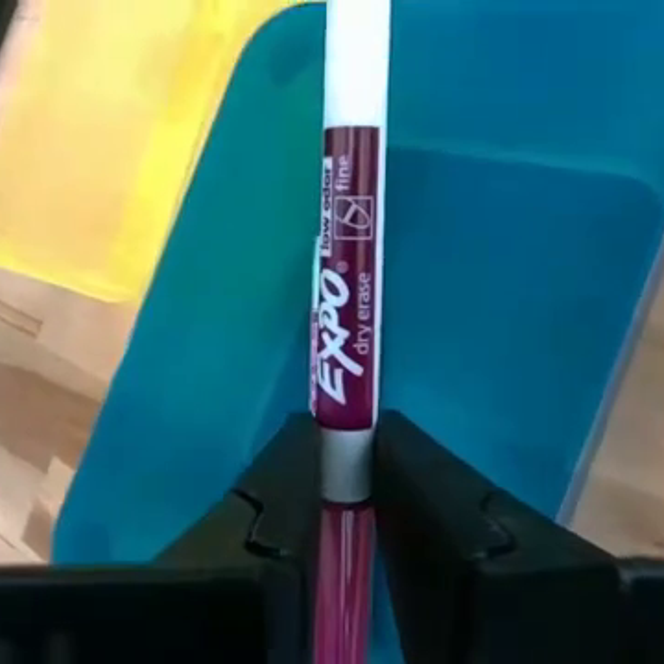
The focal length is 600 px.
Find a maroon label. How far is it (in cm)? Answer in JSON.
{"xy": [345, 248], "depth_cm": 9.5}
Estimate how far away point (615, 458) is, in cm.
16.1
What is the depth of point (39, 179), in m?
0.264
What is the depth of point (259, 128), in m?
0.187
